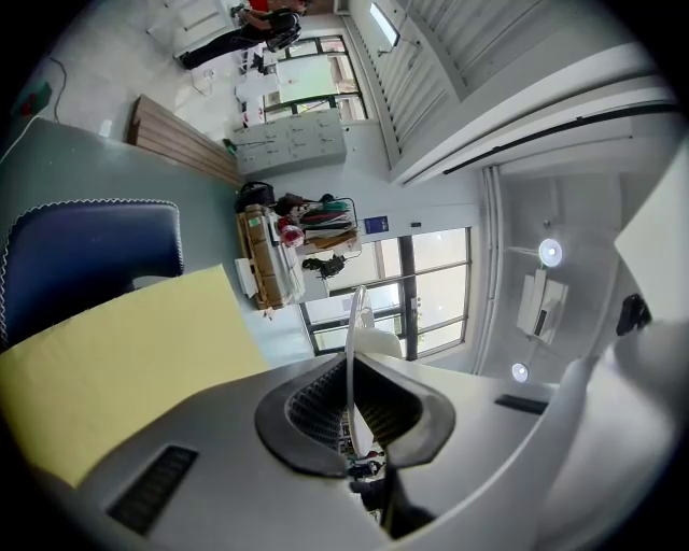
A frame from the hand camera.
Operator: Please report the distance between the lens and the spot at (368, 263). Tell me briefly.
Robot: The distance between the lens and the spot at (368, 263) is 11.6 feet.
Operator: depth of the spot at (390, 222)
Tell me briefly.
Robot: The spot at (390, 222) sits 10.0 feet from the camera.
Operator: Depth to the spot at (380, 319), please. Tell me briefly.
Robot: The range from the camera to the spot at (380, 319) is 12.5 feet.
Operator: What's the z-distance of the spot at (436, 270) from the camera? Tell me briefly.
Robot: Relative to the camera, the spot at (436, 270) sits at a depth of 12.0 feet.
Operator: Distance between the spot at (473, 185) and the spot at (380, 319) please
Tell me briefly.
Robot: The spot at (380, 319) lies at a distance from the spot at (473, 185) of about 12.9 feet.
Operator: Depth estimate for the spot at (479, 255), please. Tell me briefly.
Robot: The camera is separated from the spot at (479, 255) by 11.1 feet.
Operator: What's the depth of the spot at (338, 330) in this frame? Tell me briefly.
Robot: The distance between the lens and the spot at (338, 330) is 12.5 feet.
